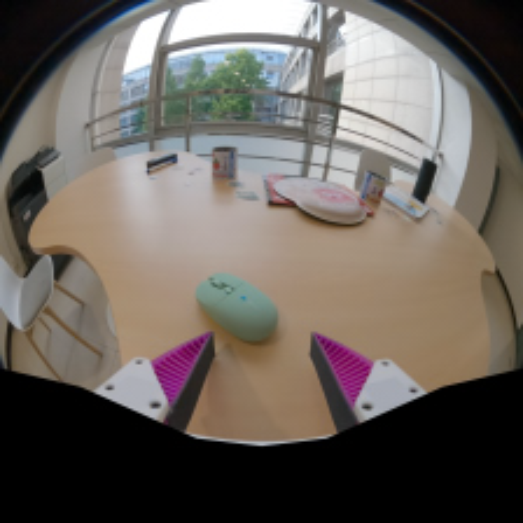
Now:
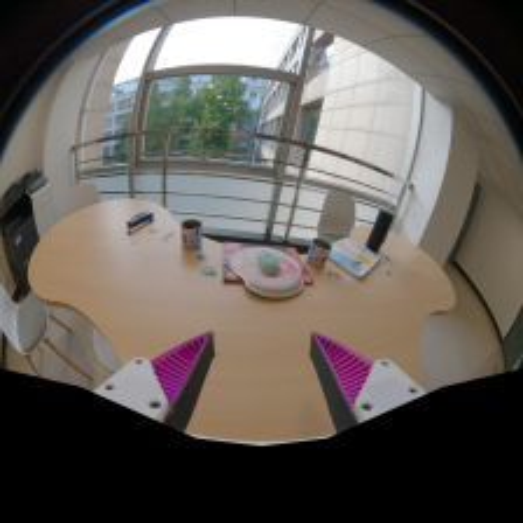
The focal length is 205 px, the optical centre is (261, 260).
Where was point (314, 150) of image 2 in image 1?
[343, 110]
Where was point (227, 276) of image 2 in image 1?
[273, 199]
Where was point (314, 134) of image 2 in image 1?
[341, 96]
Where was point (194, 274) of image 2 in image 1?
[231, 200]
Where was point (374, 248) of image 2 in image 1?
[421, 198]
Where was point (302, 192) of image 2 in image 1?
[334, 152]
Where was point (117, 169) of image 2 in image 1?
[136, 137]
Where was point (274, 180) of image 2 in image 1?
[304, 139]
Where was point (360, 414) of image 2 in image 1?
on the gripper
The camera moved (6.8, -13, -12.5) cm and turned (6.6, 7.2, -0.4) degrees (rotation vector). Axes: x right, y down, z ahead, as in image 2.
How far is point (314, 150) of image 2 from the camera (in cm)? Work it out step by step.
Match in image 1: (343, 110)
Lens distortion: too large to triangulate
Depth ≈ 165.5 cm
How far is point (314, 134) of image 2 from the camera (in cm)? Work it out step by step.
Match in image 1: (341, 96)
Lens distortion: too large to triangulate
Depth ≈ 169.2 cm
